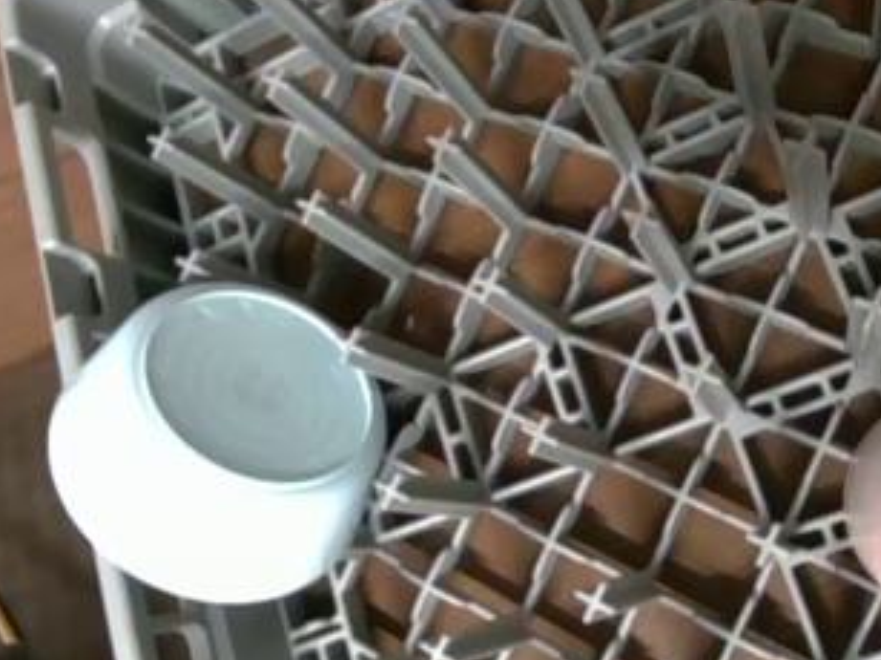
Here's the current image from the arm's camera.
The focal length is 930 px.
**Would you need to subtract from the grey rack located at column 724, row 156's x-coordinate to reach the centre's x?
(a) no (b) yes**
b

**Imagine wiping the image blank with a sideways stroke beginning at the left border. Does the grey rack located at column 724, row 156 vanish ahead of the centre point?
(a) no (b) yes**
a

